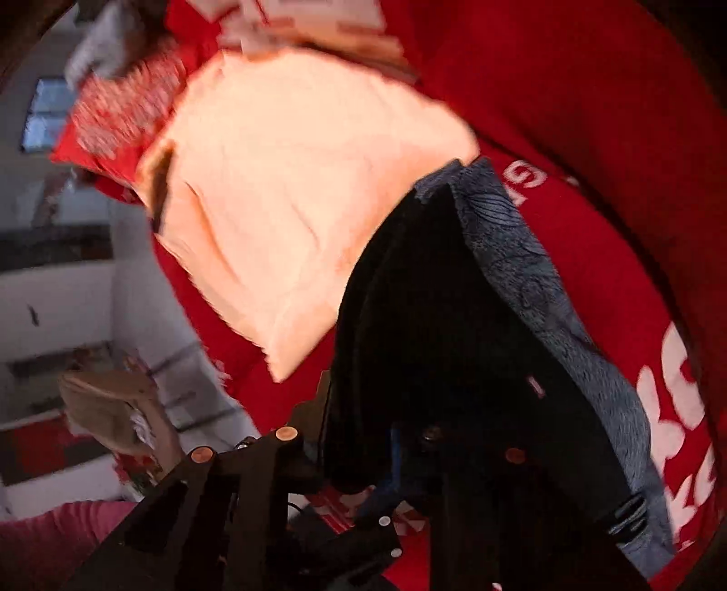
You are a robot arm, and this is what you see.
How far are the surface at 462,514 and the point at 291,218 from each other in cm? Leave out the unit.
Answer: 28.0
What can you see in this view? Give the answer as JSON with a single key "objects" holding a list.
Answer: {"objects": ["peach-coloured fabric", "dark garment with a patterned grey-blue section", "red cloth with white lettering", "red patterned item", "grey item", "beige item in the background", "black gripper"]}
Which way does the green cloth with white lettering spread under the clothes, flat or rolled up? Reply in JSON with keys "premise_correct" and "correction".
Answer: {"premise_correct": false, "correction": "The cloth with white lettering under the clothes is red, not green, and it is spread out."}
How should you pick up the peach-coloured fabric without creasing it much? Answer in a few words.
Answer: Pinch an edge and lift gently.
